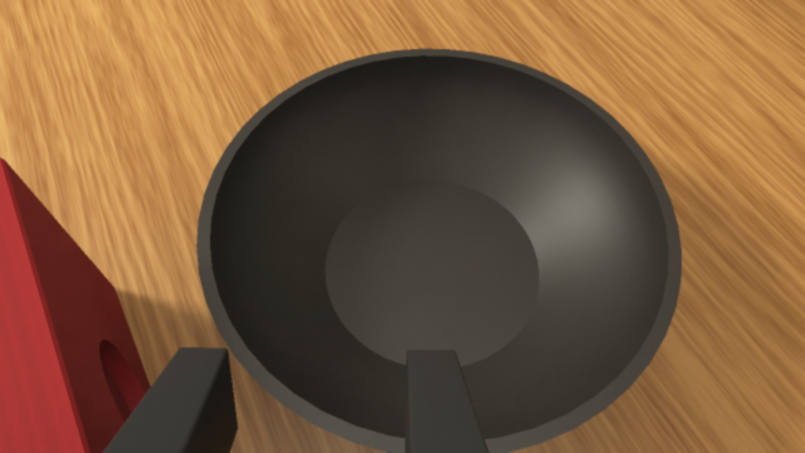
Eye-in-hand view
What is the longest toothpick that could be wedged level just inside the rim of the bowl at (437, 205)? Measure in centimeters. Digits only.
9.5
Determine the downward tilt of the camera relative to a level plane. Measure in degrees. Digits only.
57
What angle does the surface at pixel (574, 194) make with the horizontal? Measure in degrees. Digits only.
42
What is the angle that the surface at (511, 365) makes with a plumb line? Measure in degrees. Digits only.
54
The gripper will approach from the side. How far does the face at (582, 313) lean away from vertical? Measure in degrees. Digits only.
49
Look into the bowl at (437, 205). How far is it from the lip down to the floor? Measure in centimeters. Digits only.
2.4
